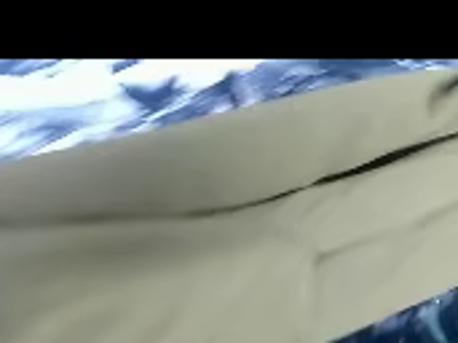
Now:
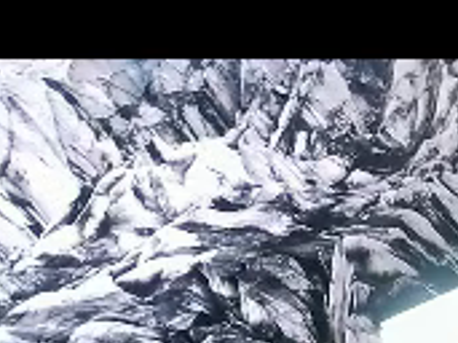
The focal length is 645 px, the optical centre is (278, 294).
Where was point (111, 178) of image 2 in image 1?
out of view
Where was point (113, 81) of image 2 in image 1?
out of view
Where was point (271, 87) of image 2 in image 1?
out of view
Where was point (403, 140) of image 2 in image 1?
out of view
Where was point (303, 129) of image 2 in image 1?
out of view
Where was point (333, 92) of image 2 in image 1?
out of view
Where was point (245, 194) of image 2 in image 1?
out of view
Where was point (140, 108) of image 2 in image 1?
out of view
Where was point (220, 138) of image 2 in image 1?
out of view
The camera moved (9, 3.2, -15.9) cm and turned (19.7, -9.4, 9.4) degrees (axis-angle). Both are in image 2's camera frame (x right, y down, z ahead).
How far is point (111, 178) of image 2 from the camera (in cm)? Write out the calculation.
In image 1: out of view, so can't triangulate
Depth by eye ≈ 51.6 cm
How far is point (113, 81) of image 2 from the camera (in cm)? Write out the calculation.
In image 1: out of view, so can't triangulate
Depth by eye ≈ 52.8 cm
